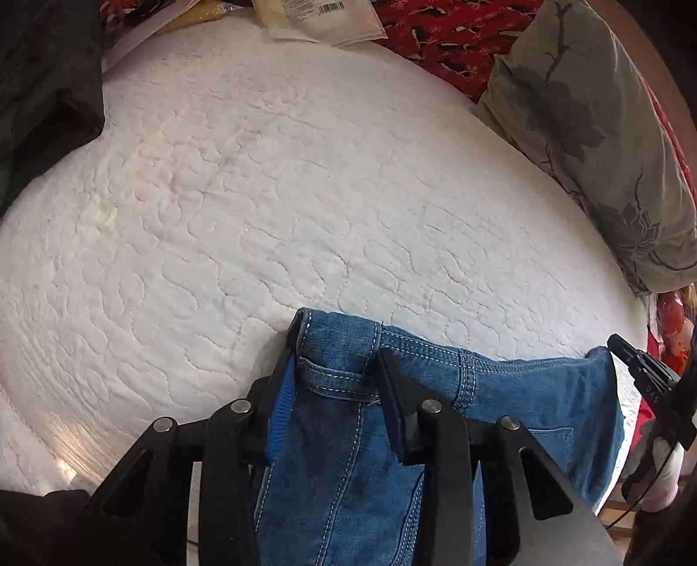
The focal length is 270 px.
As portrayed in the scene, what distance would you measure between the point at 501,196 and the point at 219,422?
284 mm

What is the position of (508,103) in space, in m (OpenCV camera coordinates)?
(0.220, -0.234, 0.230)

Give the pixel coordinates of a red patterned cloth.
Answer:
(458, 34)

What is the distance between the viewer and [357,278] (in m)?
0.164

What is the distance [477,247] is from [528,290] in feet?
0.229

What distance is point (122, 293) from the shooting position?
13.0 cm

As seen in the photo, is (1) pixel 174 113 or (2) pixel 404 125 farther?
(2) pixel 404 125

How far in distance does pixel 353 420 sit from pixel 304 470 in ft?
0.121

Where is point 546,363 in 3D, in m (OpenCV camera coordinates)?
(0.168, 0.062, 0.160)

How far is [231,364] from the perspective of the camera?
5.37 inches

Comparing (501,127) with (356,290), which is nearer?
(356,290)

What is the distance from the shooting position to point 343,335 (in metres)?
0.127

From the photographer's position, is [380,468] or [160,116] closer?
[380,468]

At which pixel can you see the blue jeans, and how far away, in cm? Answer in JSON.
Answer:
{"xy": [348, 456], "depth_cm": 11.4}

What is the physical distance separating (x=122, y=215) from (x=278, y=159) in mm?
123

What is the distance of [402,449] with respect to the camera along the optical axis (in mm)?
63

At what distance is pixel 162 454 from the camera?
5.0cm

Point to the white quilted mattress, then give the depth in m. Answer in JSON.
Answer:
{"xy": [283, 196], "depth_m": 0.169}

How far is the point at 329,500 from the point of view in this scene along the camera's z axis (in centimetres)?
10.6

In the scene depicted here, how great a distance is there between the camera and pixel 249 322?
14.4 centimetres
